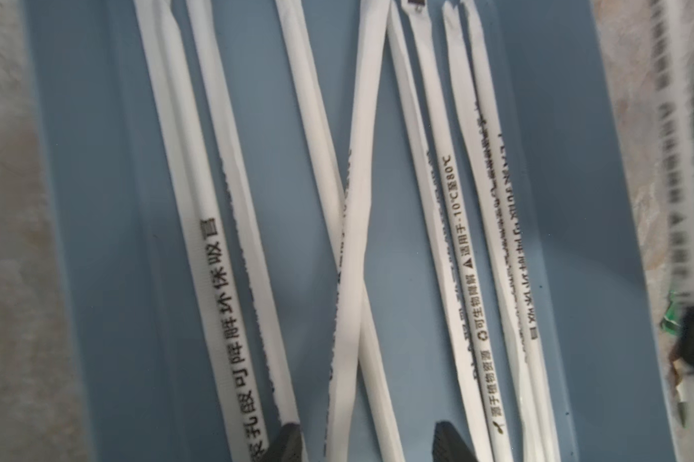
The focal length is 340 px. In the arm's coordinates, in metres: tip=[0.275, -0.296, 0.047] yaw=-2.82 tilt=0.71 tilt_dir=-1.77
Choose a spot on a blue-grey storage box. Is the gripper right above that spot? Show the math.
Blue-grey storage box: pixel (575, 205)
Going straight down, the gripper lands at: (354, 417)
Gap right in the picture ≈ 0.104 m
Gap up in the picture ≈ 0.073 m
Picture right, in the arm's axes = (cos(yaw), sin(yaw)) = (cos(-2.82), sin(-2.82)) = (-0.949, -0.316)
Picture up, in the arm's axes = (-sin(yaw), cos(yaw)) = (0.316, -0.949)
Move = gap right × picture right + gap up × picture up = 0.104 × (-0.949, -0.316) + 0.073 × (0.316, -0.949) = (-0.076, -0.102) m
Target = tip + move = (0.275, -0.296) + (-0.076, -0.102) = (0.199, -0.398) m
Length of the move = √((-0.076)² + (-0.102)²) = 0.127 m
Lined up (within 0.02 m)? 0.127 ≥ 0.02, so no
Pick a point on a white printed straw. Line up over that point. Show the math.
White printed straw: pixel (213, 278)
Going straight down, the gripper lands at: (354, 417)
Gap right in the picture ≈ -0.042 m
Gap up in the picture ≈ 0.040 m
Picture right, in the arm's axes = (cos(yaw), sin(yaw)) = (cos(-2.82), sin(-2.82)) = (-0.949, -0.316)
Picture up, in the arm's axes = (-sin(yaw), cos(yaw)) = (0.316, -0.949)
Move = gap right × picture right + gap up × picture up = -0.042 × (-0.949, -0.316) + 0.040 × (0.316, -0.949) = (0.052, -0.025) m
Target = tip + move = (0.275, -0.296) + (0.052, -0.025) = (0.327, -0.321) m
Length of the move = √(0.052² + (-0.025)²) = 0.058 m
Lined up before the move (within 0.02 m)? 0.058 ≥ 0.02, so no
